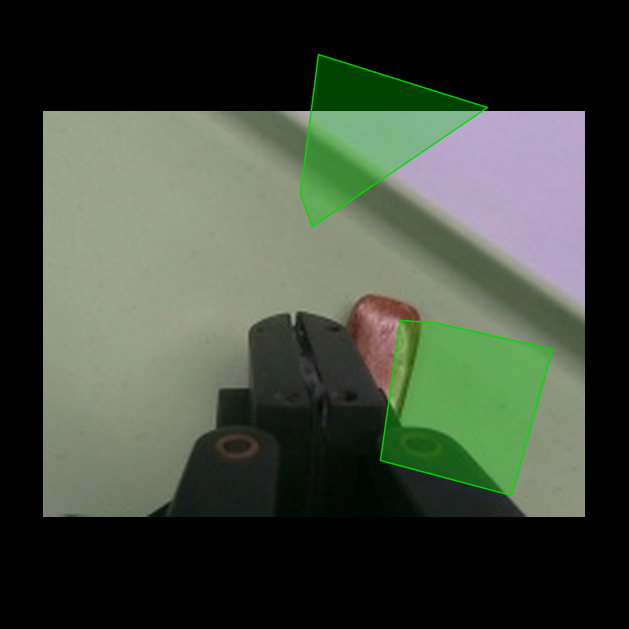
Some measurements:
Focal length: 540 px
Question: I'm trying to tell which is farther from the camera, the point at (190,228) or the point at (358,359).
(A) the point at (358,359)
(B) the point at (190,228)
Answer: B

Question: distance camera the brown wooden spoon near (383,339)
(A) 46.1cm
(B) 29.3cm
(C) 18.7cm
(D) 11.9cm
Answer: D

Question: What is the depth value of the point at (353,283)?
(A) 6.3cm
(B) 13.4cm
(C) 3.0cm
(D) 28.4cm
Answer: B

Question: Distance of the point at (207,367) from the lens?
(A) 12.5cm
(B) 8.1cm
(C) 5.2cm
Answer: A

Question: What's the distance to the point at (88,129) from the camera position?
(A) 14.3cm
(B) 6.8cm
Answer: A

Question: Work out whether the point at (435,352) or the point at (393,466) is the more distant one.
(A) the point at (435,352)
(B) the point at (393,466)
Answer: A

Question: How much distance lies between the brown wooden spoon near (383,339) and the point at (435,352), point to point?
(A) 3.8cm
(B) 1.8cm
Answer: B

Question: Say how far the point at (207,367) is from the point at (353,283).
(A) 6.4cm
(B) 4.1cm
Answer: B

